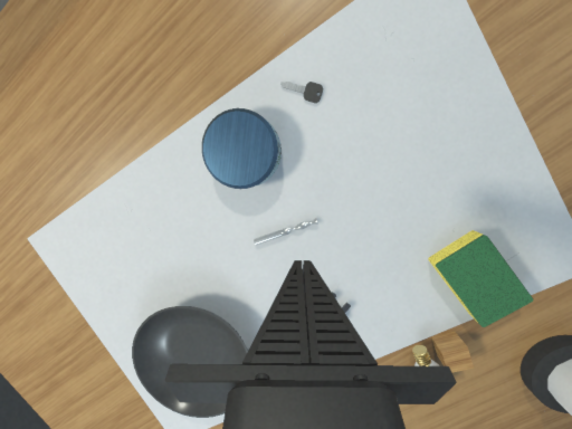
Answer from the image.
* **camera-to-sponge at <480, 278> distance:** 27.5 centimetres.
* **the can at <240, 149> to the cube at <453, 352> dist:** 32.9 centimetres.
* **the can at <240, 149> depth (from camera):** 27.2 centimetres.
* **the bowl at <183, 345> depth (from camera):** 36.4 centimetres.
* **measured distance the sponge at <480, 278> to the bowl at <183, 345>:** 38.3 centimetres.
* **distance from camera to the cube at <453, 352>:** 29.2 centimetres.
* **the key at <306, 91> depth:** 28.3 centimetres.
